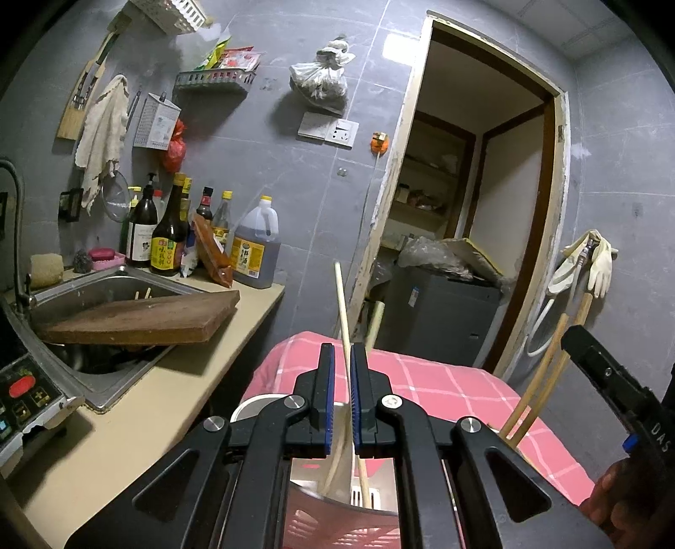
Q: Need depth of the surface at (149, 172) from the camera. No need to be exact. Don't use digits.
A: five hundred ninety-six millimetres
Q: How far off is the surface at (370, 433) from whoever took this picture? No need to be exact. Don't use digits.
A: sixty-six millimetres
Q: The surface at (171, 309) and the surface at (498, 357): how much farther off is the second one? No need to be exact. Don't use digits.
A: five hundred ninety-two millimetres
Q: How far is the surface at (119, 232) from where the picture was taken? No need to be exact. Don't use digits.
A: five hundred forty-five millimetres
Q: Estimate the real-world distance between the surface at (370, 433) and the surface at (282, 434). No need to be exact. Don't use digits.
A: twenty-five millimetres
